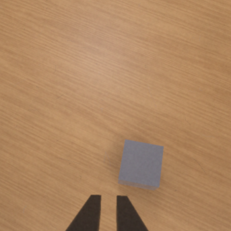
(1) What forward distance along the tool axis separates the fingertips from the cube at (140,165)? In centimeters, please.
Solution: Still 5.8 centimeters.
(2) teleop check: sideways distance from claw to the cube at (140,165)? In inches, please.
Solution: 0.9 inches to the right to line up with the cube at (140,165).
